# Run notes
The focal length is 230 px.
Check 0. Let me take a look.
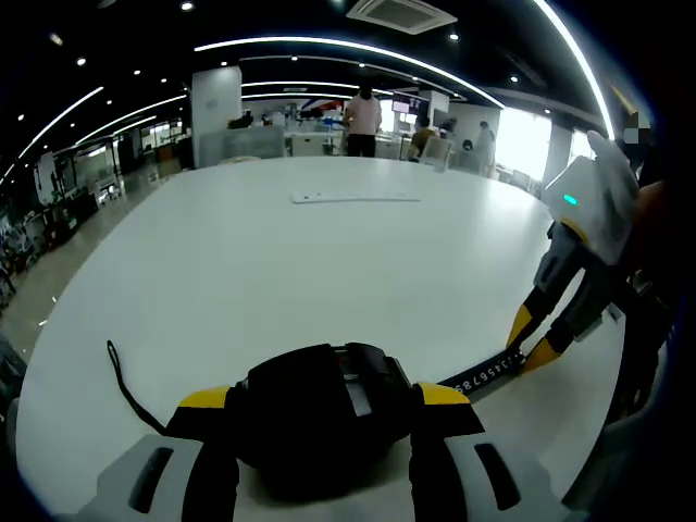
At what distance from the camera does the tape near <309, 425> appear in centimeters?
6.0 centimeters
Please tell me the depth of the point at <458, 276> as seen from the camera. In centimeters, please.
27.3 centimeters
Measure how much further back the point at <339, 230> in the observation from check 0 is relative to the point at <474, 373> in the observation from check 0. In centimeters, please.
19.7 centimeters
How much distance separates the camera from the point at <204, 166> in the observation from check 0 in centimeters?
92.9 centimeters
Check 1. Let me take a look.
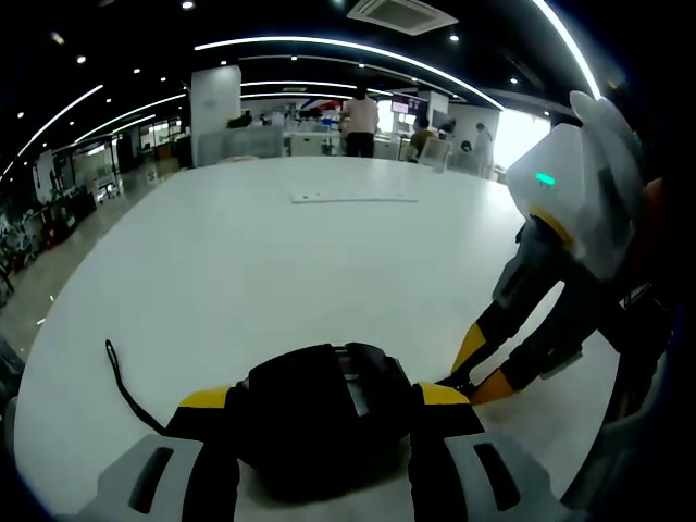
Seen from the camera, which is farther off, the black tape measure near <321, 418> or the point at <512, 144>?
The point at <512, 144>
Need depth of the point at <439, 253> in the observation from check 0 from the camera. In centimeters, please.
31.5 centimeters
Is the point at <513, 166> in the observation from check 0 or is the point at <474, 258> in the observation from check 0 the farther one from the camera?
The point at <513, 166> in the observation from check 0
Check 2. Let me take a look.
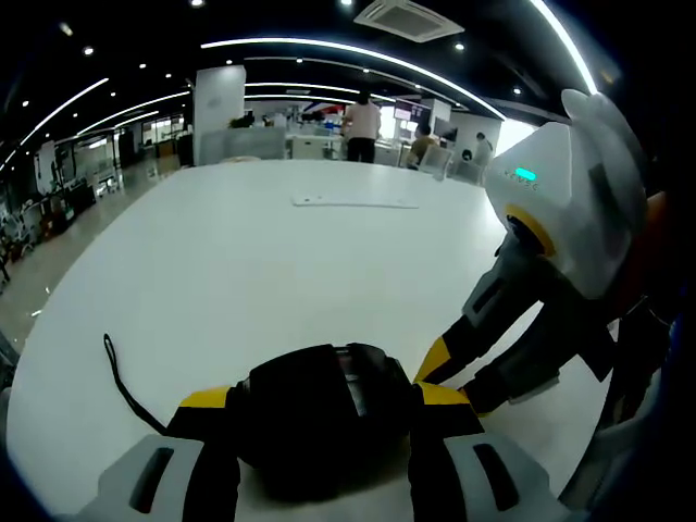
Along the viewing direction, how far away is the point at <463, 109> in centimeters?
438.9 centimeters
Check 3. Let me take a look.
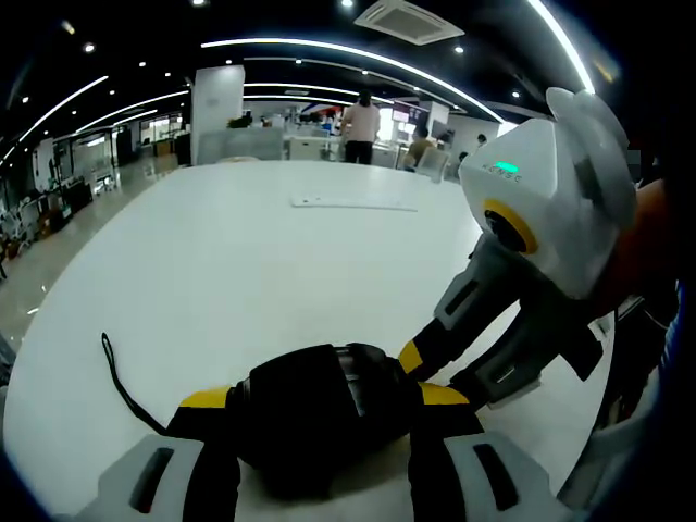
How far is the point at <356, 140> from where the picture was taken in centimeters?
265.3 centimeters
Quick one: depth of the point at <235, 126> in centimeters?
274.1 centimeters
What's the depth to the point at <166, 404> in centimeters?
11.6 centimeters
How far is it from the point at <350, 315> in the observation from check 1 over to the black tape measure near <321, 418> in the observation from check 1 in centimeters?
14.7 centimeters
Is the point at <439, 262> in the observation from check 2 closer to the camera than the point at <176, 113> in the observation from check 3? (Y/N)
Y
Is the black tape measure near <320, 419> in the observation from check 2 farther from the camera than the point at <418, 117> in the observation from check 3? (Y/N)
N
